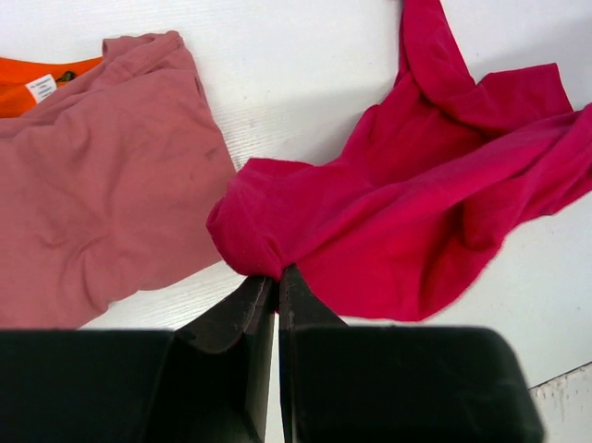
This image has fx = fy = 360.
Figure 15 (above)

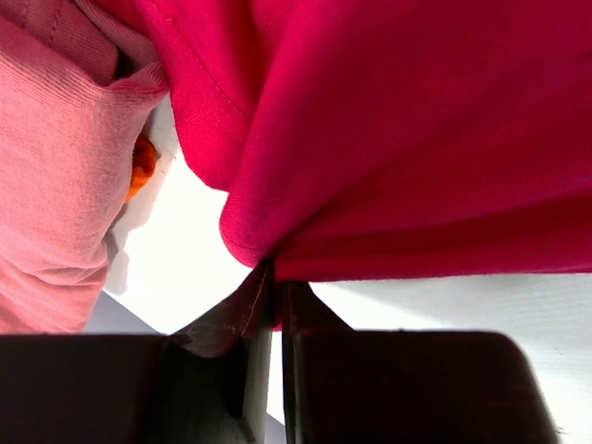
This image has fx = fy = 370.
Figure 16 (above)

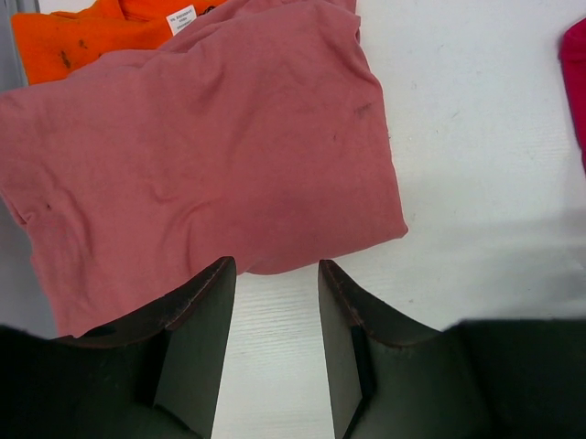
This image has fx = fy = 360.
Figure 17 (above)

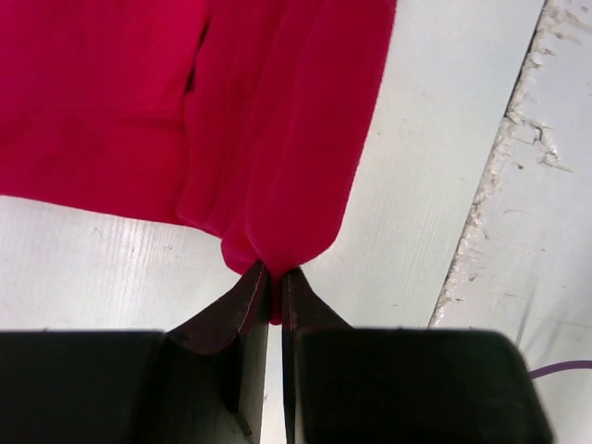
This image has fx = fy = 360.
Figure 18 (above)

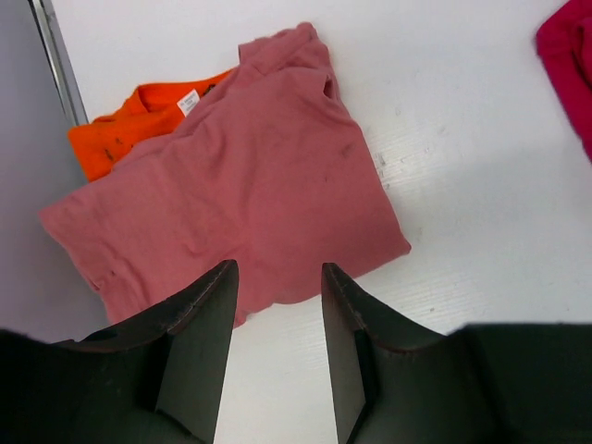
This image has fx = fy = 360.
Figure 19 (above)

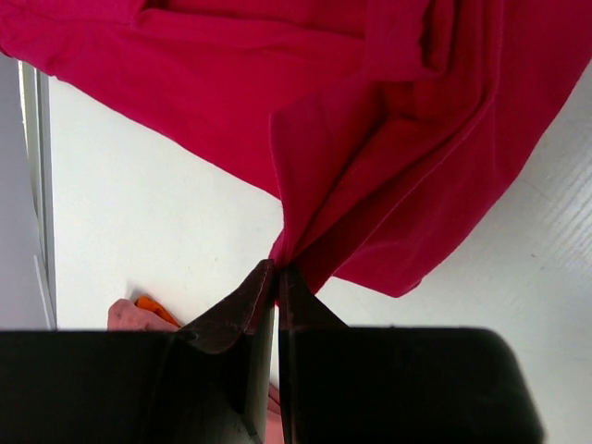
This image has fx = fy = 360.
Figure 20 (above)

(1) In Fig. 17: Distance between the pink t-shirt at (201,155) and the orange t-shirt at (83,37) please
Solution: 13 cm.
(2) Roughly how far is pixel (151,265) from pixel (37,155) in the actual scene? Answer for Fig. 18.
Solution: 10 cm.
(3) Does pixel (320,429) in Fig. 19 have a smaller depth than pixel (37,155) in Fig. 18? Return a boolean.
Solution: False
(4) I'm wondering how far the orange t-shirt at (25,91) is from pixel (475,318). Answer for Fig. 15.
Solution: 58 cm.
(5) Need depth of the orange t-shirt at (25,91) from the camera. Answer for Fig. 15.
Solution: 32 cm.
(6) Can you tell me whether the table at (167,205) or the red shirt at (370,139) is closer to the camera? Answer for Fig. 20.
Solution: The red shirt.
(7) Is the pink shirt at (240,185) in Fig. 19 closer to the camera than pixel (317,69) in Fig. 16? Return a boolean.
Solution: False
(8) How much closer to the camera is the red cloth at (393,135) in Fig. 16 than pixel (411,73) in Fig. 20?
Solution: 6 cm.
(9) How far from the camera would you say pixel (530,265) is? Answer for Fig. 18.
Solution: 35 cm.
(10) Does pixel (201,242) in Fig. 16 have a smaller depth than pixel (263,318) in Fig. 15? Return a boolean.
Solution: False
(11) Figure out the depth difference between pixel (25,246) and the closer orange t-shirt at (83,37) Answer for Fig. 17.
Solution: 5 cm.
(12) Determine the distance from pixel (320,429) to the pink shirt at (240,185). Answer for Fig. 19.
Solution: 26 cm.
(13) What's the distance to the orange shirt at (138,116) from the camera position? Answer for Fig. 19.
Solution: 36 cm.
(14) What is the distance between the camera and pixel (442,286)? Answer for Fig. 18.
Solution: 33 cm.
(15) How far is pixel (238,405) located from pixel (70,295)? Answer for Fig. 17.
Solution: 18 cm.
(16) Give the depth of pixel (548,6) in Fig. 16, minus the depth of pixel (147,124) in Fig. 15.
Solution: -26 cm.
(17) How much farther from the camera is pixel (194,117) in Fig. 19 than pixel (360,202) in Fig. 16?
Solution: 22 cm.
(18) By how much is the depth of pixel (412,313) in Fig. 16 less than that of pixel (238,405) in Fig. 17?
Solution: 19 cm.
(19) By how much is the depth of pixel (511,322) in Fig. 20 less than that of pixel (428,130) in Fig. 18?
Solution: 8 cm.
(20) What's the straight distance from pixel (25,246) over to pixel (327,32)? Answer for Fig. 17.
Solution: 32 cm.
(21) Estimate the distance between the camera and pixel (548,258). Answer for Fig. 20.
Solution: 19 cm.
